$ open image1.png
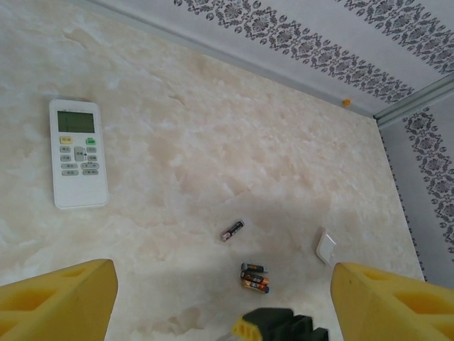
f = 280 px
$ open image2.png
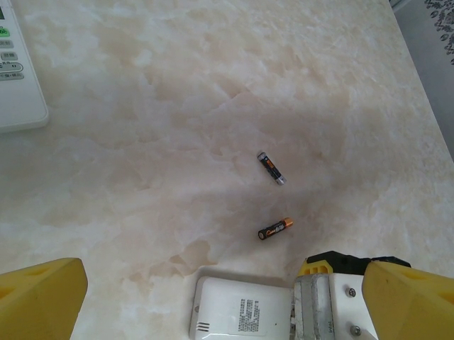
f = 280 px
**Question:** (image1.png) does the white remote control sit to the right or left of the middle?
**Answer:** Left.

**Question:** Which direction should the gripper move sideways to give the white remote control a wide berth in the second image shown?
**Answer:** Right.

